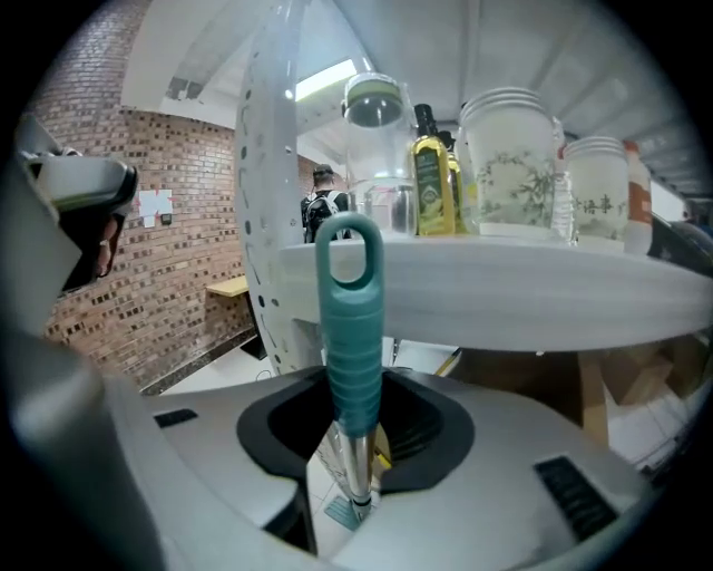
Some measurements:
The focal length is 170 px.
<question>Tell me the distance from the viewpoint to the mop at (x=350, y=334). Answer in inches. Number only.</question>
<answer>3</answer>
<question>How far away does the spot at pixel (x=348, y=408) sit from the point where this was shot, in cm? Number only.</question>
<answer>8</answer>
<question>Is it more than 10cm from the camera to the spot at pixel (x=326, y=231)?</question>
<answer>no</answer>
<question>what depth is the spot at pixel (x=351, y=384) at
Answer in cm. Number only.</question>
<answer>8</answer>
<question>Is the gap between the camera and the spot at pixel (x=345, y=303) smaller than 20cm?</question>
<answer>yes</answer>
